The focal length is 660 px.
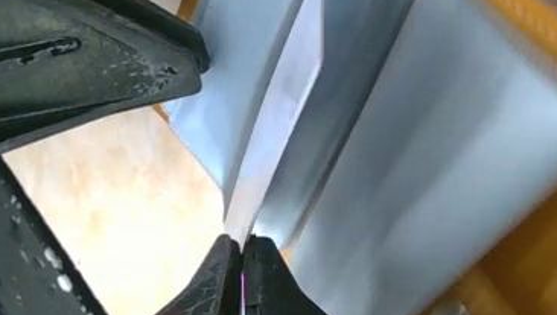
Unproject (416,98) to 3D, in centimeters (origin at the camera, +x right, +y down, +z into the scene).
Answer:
(3.0, -1.3, 14.3)

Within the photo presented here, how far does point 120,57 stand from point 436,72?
0.290 ft

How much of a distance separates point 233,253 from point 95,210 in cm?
16.7

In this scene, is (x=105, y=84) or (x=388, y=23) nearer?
(x=388, y=23)

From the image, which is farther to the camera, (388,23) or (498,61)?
(388,23)

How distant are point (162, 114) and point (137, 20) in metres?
0.053

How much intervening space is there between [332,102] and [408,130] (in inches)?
0.80

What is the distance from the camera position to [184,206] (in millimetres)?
234

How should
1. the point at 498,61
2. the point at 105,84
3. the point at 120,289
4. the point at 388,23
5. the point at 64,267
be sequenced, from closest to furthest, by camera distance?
the point at 498,61 < the point at 388,23 < the point at 105,84 < the point at 120,289 < the point at 64,267

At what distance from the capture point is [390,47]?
0.496 feet

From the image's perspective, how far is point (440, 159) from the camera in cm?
13.7

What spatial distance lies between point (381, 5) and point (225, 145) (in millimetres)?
60

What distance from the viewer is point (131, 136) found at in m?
0.257

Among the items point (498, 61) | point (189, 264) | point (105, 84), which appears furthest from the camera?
point (189, 264)

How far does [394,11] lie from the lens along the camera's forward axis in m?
0.148

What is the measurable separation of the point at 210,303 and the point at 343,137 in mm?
69

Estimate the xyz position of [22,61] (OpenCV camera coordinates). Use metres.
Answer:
(-0.070, -0.026, 0.177)

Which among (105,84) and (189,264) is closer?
(105,84)

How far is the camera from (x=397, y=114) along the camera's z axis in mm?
147

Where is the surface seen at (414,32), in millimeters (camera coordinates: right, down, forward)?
(30, -27, 145)

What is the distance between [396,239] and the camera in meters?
0.146

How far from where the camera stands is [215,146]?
0.191 m

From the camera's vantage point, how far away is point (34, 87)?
0.611 ft
